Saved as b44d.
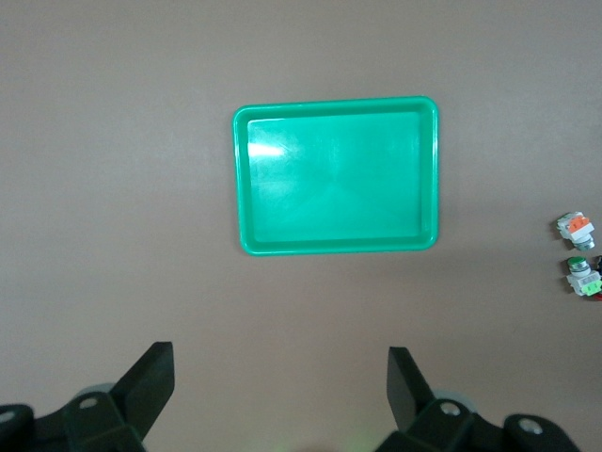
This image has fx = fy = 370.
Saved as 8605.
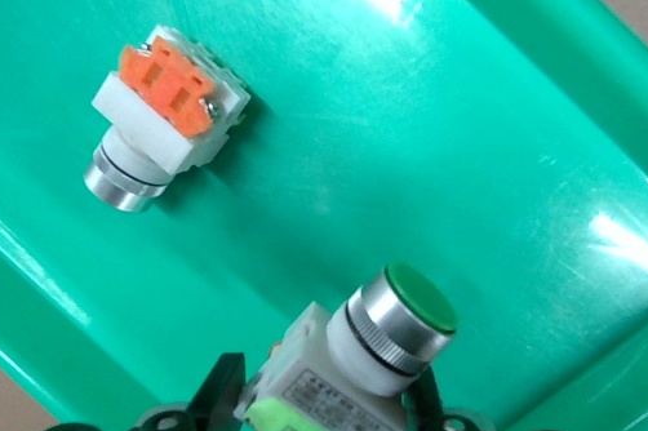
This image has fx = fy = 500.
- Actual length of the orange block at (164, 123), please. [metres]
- Around 0.063 m, longest side.
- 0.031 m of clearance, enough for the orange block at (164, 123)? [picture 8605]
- No.
